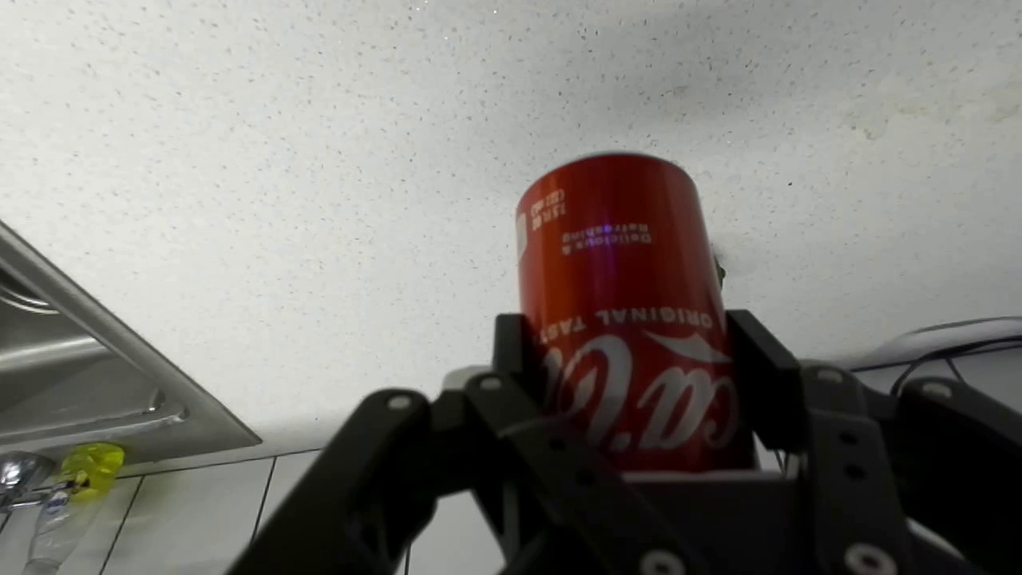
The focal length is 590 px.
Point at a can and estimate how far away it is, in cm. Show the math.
Location: (612, 247)
Edges: (531, 337), (722, 301)
Apparent size = sqrt((722 - 531)**2 + (337 - 301)**2) = 194 px
True size ~ 5.0 cm
Distance = focal length * true size / apparent size = 590 * 5.0 / 194 = 15.2 cm
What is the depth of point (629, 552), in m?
0.072
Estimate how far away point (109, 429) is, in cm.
68.1
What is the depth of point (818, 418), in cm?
10.2
